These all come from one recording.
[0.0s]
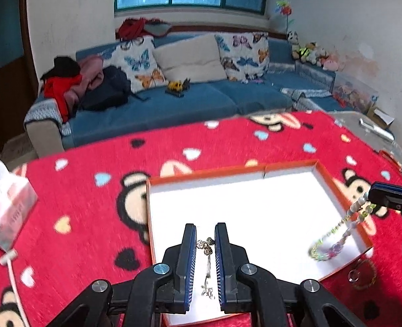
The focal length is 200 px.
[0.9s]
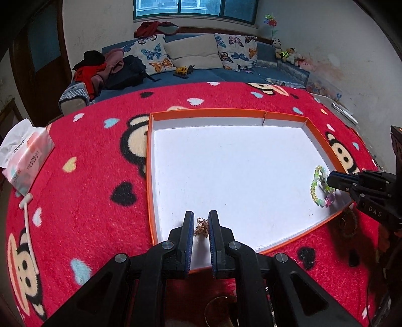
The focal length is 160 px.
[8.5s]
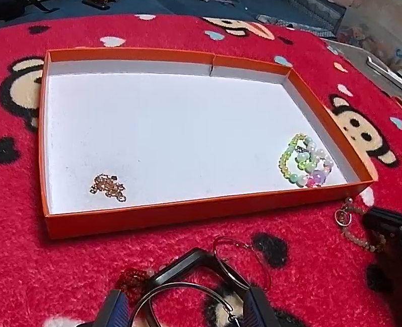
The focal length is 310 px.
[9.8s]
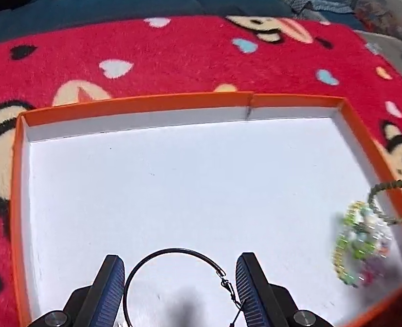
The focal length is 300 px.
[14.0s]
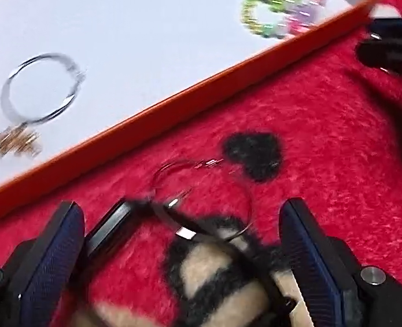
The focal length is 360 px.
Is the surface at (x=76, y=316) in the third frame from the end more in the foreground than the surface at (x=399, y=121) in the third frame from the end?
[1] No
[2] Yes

[2] Yes

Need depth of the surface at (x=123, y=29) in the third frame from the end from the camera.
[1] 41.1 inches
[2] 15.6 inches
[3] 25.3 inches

[2] 15.6 inches

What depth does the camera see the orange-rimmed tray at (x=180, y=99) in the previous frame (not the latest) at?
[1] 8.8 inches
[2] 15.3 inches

[1] 8.8 inches

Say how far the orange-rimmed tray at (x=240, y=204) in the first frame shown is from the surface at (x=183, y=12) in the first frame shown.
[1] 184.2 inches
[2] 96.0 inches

[2] 96.0 inches

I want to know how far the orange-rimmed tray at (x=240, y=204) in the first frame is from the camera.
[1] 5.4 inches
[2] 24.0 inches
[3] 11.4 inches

[3] 11.4 inches

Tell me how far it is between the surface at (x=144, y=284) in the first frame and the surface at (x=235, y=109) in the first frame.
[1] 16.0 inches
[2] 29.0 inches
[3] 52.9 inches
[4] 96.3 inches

[3] 52.9 inches

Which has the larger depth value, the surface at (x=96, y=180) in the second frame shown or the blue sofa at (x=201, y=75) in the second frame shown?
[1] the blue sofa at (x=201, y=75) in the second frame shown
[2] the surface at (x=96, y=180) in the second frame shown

[1] the blue sofa at (x=201, y=75) in the second frame shown

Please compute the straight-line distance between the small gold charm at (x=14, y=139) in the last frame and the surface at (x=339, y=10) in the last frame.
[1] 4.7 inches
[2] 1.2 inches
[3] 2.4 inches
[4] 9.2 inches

[4] 9.2 inches

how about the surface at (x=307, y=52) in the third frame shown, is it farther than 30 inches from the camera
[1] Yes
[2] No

[2] No

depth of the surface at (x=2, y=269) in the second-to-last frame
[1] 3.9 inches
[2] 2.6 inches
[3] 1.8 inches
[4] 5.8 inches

[4] 5.8 inches

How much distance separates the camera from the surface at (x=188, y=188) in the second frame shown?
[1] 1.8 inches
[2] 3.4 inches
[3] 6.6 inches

[3] 6.6 inches

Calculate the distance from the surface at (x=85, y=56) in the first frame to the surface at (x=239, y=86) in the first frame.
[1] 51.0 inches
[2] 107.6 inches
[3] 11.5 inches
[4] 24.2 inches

[1] 51.0 inches

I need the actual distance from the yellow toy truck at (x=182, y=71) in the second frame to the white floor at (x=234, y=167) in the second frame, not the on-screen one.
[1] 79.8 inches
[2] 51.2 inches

[2] 51.2 inches

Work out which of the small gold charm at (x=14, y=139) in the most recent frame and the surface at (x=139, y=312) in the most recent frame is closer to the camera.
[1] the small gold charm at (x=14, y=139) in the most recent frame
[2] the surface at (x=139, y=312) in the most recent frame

[2] the surface at (x=139, y=312) in the most recent frame

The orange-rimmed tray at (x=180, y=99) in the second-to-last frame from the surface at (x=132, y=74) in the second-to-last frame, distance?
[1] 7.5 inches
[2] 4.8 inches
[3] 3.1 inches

[3] 3.1 inches

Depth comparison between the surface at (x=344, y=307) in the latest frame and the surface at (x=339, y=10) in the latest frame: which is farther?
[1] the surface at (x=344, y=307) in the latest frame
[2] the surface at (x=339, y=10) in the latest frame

[2] the surface at (x=339, y=10) in the latest frame

